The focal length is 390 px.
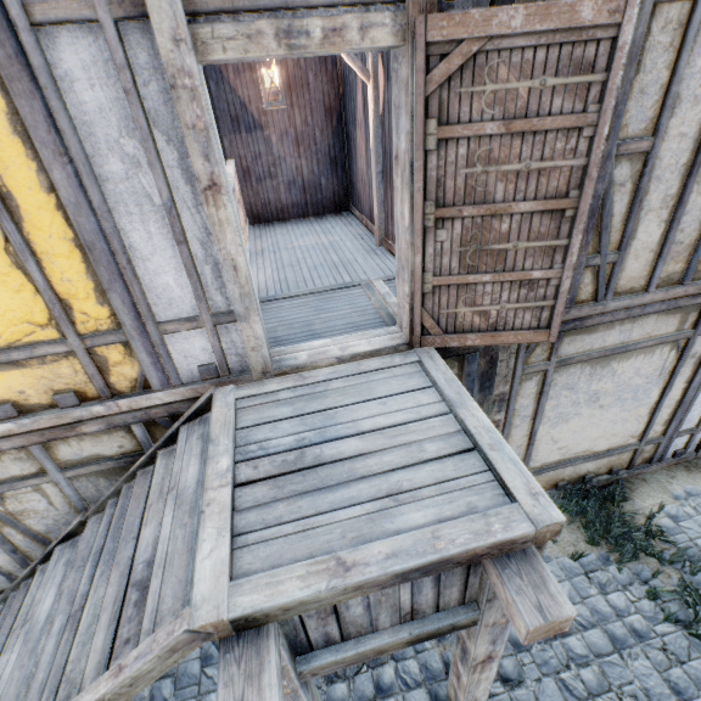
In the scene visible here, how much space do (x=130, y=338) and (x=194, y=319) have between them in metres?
0.47

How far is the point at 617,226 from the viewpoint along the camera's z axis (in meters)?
3.36

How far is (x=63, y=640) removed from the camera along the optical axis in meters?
2.49

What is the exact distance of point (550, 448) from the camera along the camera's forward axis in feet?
15.9

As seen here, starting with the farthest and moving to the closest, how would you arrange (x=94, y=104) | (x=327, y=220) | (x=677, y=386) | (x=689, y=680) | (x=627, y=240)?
1. (x=327, y=220)
2. (x=677, y=386)
3. (x=689, y=680)
4. (x=627, y=240)
5. (x=94, y=104)

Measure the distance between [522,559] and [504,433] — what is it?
2.63 m

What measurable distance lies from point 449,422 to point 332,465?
0.85 metres

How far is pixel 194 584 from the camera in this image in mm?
1846

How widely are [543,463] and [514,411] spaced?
1.22 m

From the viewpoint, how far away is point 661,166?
3.15 m

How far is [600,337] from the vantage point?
4.02 m

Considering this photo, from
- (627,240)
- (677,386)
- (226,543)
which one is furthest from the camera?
(677,386)

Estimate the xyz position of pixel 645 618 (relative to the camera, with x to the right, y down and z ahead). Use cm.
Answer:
(321, 292, 410)

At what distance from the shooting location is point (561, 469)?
5.16 m

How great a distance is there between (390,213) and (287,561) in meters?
4.72

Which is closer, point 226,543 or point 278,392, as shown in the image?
point 226,543

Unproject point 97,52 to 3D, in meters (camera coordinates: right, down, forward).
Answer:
(-1.32, -1.55, 2.09)

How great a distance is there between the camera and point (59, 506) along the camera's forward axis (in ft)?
11.6

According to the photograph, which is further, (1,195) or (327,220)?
(327,220)

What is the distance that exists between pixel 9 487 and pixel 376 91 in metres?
5.69

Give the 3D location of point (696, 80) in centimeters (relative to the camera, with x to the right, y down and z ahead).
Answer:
(253, -196, 286)

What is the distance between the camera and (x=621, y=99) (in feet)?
9.09

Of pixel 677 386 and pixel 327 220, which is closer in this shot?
pixel 677 386
